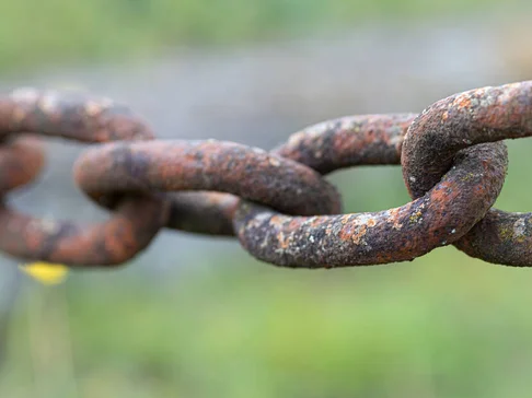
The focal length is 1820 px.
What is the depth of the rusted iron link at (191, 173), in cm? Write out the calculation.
Edges: (75, 182), (337, 193)
Real size ≈ 5.6 cm
Size in pixels = √((337 - 75)² + (193 - 182)²) = 262 px
Depth = focal length × real size / size in pixels = 1820 × 5.6 / 262 = 38.9 cm
